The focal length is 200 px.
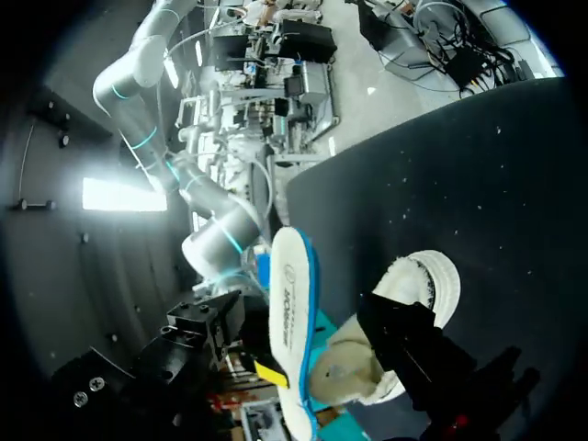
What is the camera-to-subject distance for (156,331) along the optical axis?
262.8cm

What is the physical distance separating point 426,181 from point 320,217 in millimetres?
301

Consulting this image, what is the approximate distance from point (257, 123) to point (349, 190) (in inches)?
151.83

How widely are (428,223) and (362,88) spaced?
1503mm

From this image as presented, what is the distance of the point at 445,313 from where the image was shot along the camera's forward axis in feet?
0.434

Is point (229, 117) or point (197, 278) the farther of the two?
point (197, 278)

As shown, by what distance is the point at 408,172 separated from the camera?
0.188 metres

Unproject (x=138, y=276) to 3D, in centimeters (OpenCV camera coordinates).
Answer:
(-291.1, 90.2, 253.3)

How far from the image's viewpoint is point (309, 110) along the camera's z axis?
201.0cm

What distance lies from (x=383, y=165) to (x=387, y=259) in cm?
12.5

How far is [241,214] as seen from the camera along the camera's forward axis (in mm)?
367

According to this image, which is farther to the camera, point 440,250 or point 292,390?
point 440,250

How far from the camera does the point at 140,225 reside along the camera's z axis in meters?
2.845

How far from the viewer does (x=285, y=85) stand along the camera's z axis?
1554 mm

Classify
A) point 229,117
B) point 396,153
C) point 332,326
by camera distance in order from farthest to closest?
point 229,117 → point 332,326 → point 396,153

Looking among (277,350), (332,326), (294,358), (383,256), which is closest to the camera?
(294,358)

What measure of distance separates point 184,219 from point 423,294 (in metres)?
6.216

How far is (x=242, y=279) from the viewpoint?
1.170ft

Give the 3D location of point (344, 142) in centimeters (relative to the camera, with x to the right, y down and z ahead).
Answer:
(40.1, -74.5, 159.5)

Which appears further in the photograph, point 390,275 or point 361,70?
point 361,70

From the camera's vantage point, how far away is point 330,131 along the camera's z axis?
5.884 feet

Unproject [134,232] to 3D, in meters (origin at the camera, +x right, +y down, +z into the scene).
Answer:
(-3.009, 0.122, 2.607)

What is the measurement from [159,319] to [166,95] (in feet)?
16.828
